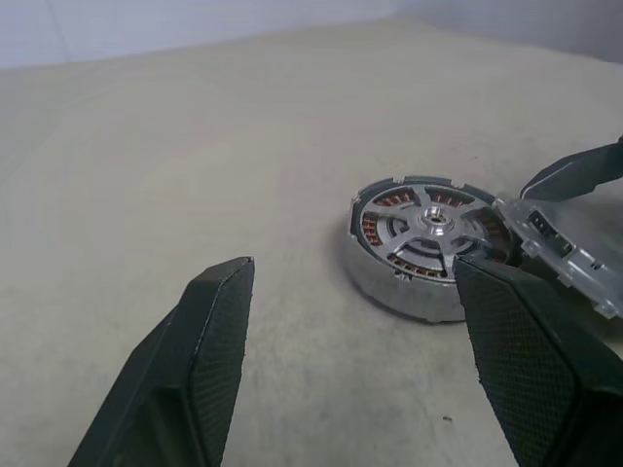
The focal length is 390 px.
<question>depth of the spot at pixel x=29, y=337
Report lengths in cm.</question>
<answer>16.7 centimetres</answer>
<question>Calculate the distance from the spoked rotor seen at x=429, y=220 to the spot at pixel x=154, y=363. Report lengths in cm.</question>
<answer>16.2 centimetres</answer>
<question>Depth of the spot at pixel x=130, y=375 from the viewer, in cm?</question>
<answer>6.2 centimetres</answer>
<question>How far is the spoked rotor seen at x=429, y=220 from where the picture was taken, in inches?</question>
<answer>7.7 inches</answer>
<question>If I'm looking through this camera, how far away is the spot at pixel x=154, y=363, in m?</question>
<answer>0.062 metres</answer>
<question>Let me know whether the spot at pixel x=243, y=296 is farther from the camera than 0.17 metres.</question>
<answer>no</answer>
